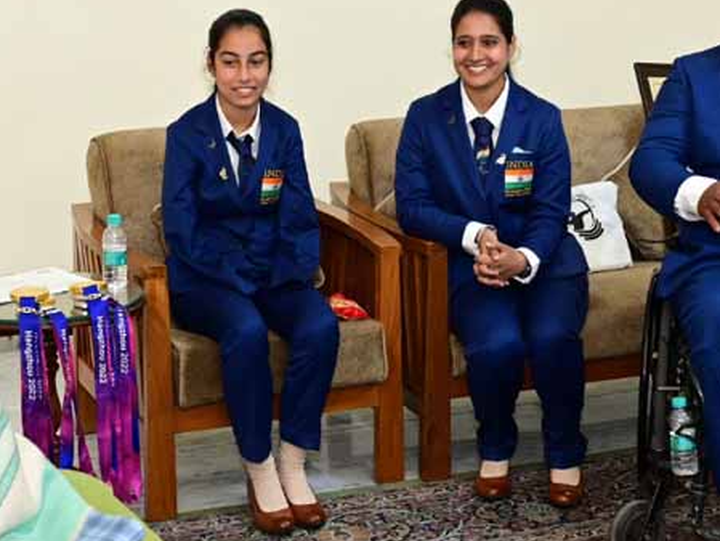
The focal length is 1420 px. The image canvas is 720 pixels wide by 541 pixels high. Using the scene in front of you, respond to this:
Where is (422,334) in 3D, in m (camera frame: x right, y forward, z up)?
(0.16, 3.57, -0.16)

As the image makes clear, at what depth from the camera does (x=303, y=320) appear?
3.35 m

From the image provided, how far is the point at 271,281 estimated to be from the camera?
11.5ft

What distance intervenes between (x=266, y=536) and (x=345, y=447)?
0.66 meters

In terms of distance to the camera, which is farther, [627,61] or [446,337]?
[627,61]

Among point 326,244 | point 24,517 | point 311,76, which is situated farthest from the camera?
point 311,76

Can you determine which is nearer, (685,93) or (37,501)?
(37,501)

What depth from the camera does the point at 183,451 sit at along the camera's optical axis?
3.85 metres

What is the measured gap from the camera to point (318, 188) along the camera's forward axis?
4.79 m

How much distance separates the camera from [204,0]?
4.50 m

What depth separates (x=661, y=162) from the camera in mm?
3422

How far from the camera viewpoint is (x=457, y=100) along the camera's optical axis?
3703 mm

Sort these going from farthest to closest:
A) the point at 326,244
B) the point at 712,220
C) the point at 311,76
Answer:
the point at 311,76, the point at 326,244, the point at 712,220

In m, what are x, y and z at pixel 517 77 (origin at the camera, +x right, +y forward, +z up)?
(0.53, 4.84, 0.65)

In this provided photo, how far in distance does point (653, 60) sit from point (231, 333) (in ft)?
7.93

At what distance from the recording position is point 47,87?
4419 millimetres

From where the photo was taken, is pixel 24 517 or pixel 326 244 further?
pixel 326 244

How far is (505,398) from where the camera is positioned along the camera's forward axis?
3460 millimetres

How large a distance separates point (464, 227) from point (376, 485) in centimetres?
69

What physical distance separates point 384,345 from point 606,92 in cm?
192

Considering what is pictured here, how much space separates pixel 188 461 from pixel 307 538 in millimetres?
618

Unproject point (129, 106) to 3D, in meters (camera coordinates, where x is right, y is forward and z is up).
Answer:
(-0.74, 4.52, 0.52)

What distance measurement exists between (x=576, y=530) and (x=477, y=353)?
47cm
